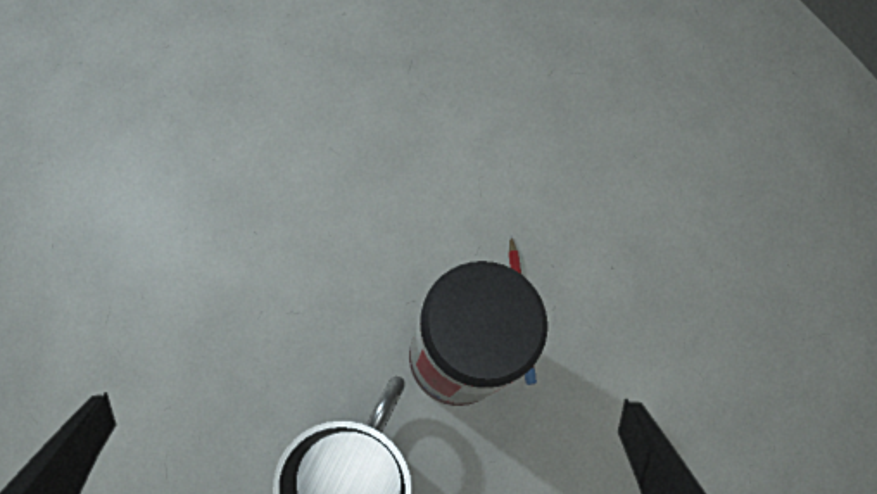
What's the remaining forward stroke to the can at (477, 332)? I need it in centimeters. 19.1 centimeters
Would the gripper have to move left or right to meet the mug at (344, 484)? Left
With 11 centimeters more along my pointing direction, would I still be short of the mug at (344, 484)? Yes
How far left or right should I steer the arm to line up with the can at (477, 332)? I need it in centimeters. Right by 4.0 centimeters
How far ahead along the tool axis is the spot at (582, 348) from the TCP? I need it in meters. 0.297 meters
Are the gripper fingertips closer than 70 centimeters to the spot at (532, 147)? Yes
